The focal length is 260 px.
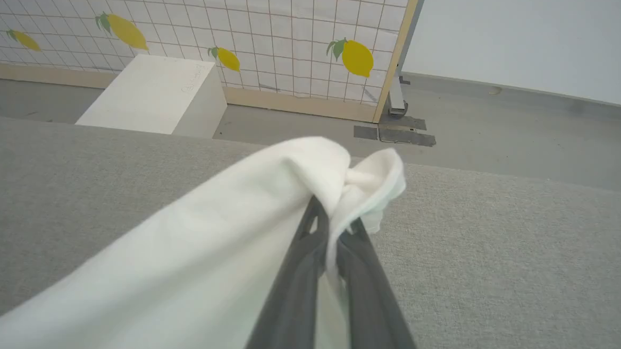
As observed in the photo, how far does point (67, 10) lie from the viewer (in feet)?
2.120

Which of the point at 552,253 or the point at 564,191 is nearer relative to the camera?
the point at 552,253

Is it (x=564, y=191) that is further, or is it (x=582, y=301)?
(x=564, y=191)

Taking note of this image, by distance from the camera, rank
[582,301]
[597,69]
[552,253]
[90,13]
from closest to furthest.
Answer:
[582,301] < [552,253] < [90,13] < [597,69]

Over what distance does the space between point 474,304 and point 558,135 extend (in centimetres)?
98.3

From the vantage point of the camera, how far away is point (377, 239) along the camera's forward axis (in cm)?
20.8

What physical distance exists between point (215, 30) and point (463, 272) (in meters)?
0.715

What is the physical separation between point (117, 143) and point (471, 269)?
34.2cm

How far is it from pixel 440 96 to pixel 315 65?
1.656 ft

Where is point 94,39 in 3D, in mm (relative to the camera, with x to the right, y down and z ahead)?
(-585, -367, 708)

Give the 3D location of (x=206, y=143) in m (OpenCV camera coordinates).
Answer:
(-0.107, -0.032, 0.275)

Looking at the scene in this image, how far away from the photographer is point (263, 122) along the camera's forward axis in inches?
31.68

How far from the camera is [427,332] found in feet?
0.550

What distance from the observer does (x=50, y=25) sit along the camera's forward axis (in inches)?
27.00

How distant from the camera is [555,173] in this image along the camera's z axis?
0.731 metres

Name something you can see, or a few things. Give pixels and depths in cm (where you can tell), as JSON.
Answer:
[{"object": "tabletop", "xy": [513, 251], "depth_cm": 20.9}, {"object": "grey floor", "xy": [513, 129], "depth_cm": 83.0}, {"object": "white block", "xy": [151, 94], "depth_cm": 64.1}, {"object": "gathered white shirt", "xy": [221, 251]}, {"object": "gridded screen", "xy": [300, 33], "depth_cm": 62.3}]

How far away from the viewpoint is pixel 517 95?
93.1 centimetres

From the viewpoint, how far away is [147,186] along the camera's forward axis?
230 mm
